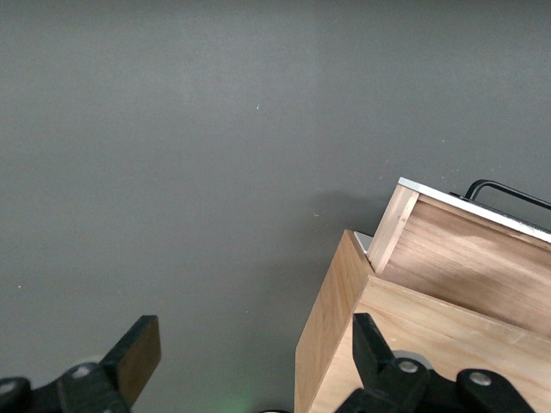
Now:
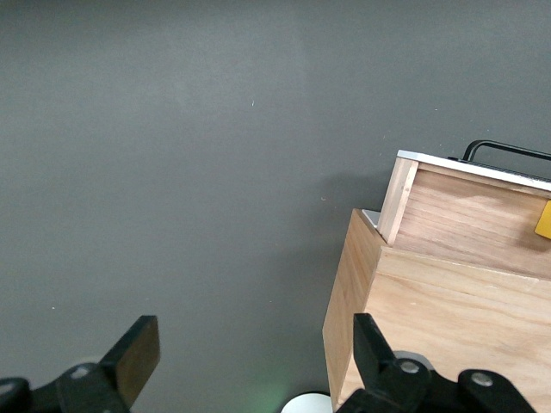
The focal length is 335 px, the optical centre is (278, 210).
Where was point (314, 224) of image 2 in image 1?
[303, 240]
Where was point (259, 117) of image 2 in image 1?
[262, 121]
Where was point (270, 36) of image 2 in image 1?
[286, 41]
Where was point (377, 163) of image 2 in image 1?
[376, 186]
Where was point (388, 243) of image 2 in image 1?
[376, 273]
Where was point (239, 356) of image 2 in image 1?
[206, 363]
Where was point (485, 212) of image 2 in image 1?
[480, 253]
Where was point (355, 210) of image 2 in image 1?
[346, 231]
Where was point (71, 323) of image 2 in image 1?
[36, 304]
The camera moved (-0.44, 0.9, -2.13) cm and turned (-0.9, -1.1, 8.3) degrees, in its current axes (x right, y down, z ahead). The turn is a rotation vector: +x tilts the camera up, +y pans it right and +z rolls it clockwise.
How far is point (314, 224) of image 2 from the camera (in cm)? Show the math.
Same point in image 1: (303, 240)
Lens distortion: small
Without the rotation = (303, 240) rotated by (0.9, 1.1, -8.3) degrees = (313, 230)
Disparity in y = 230 − 224 = 6 px, too small to triangulate
Estimated depth ≈ 61.0 cm
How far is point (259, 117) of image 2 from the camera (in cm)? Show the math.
Same point in image 1: (262, 121)
Lens distortion: small
Without the rotation = (262, 121) rotated by (0.9, 1.1, -8.3) degrees = (255, 118)
Disparity in x = 255 − 259 = -4 px, too small to triangulate
Estimated depth ≈ 56.9 cm
